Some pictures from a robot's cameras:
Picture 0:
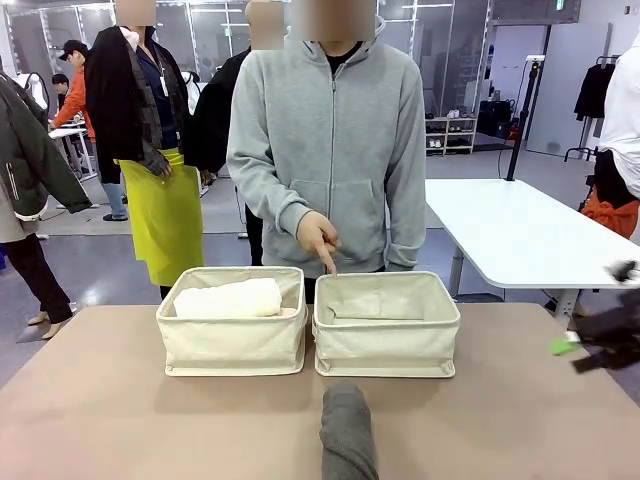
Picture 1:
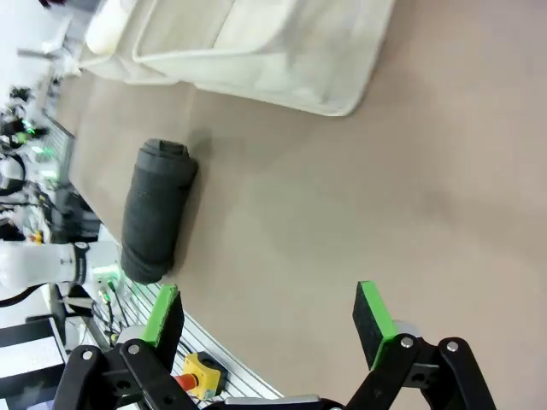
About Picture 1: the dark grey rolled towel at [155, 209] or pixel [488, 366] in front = pixel [488, 366]
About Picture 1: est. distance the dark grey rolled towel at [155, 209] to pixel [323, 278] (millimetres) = 231
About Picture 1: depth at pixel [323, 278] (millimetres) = 301
